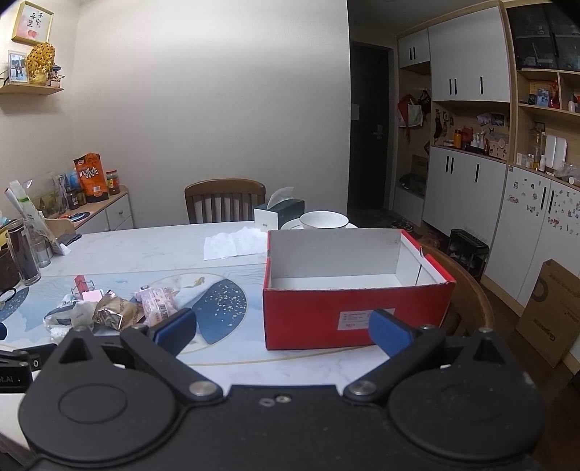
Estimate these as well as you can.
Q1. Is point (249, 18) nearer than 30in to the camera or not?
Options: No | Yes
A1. No

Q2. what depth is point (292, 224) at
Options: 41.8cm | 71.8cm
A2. 71.8cm

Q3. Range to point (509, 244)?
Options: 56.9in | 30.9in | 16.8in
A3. 56.9in

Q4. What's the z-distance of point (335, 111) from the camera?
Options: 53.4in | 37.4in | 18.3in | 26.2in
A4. 53.4in

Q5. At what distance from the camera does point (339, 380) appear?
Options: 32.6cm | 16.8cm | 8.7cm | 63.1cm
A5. 32.6cm

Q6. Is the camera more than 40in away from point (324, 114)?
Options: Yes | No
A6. Yes

